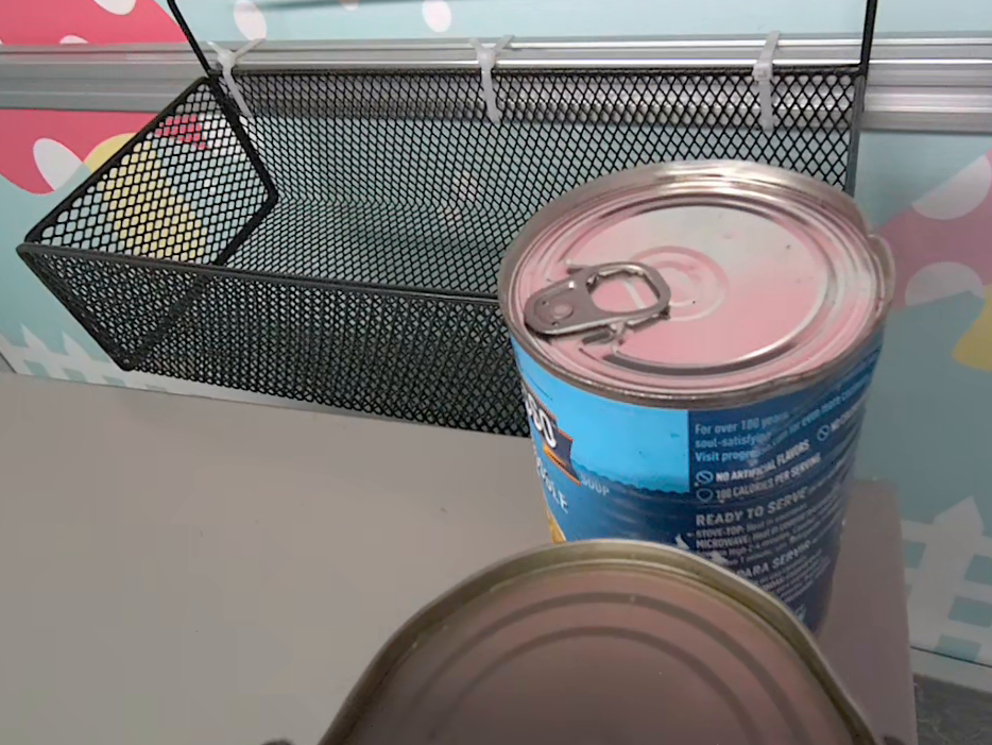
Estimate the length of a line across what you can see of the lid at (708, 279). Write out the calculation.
Real size: about 8.3 cm
Edges: (500, 293), (889, 267)
Size in pixels = sqrt((889 - 500)^2 + (293 - 267)^2) = 390 px
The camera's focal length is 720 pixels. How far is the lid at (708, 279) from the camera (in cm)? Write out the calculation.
Depth = focal length * real size / size in pixels = 720 * 8.3 / 390 = 15.3 cm
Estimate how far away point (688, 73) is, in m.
0.325
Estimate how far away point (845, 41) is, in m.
0.316
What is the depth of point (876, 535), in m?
0.234
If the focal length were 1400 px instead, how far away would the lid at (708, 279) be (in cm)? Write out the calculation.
Depth = focal length * real size / size in pixels = 1400 * 8.3 / 390 = 29.8 cm
